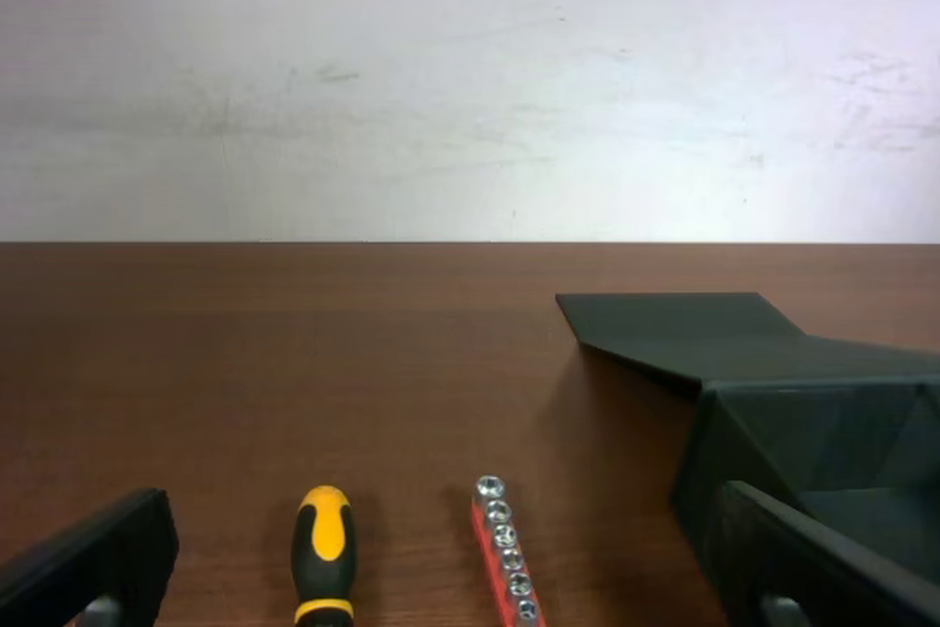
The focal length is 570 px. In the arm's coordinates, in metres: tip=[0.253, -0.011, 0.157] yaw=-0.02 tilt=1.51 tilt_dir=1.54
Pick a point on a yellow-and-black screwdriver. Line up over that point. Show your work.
Yellow-and-black screwdriver: at (322, 556)
Where the gripper would land: below the image
Error right in the image ≈ -0.049 m
Error up in the image ≈ 0.100 m
Image right, in the arm's axes = (cos(yaw), sin(yaw)) = (cos(-0.02), sin(-0.02)) = (1.000, -0.020)
Image up, in the arm's axes = (-sin(yaw), cos(yaw)) = (0.020, 1.000)
Move = error right × image right + error up × image up = -0.049 × (1.000, -0.020) + 0.100 × (0.020, 1.000) = (-0.047, 0.101) m
Goal = tip + move = (0.253, -0.011) + (-0.047, 0.101) = (0.206, 0.090) m
Distance to move = √((-0.047)² + 0.101²) = 0.111 m
Lined up to begin with (within 0.02 m)? 0.111 ≥ 0.02, so no
